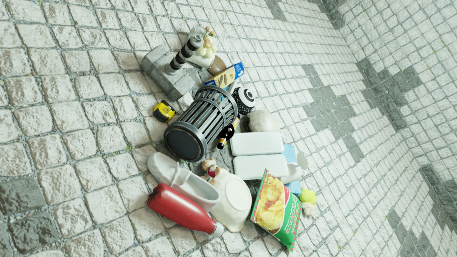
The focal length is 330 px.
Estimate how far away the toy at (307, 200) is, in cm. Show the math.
Edges: (308, 189), (306, 215)
Physical span parallel to the image plane ≈ 10.8 cm
Span in pixels = √((308 − 306)² + (215 − 189)²) = 26 px
Distance from the camera = focal length × physical span ÷ span in pixels = 330 × 10.8 ÷ 26 = 137.1 cm
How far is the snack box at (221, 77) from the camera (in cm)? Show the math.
Edges: (205, 85), (241, 63)
Physical span parallel to the image plane ≈ 17.2 cm
Span in pixels = √((241 − 205)² + (85 − 63)²) = 42 px
Distance from the camera = focal length × physical span ÷ span in pixels = 330 × 17.2 ÷ 42 = 135.1 cm
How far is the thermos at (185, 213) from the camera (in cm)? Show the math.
Edges: (151, 192), (221, 234)
Physical span parallel to the image plane ≈ 22.8 cm
Span in pixels = √((221 − 151)² + (234 − 192)²) = 82 px
Distance from the camera = focal length × physical span ÷ span in pixels = 330 × 22.8 ÷ 82 = 91.8 cm
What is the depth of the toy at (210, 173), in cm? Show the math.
Edges: (211, 156), (211, 184)
Physical span parallel to the image plane ≈ 9.0 cm
Span in pixels = 184 − 156 = 28 px
Distance from the camera = focal length × physical span ÷ span in pixels = 330 × 9.0 ÷ 28 = 106.1 cm
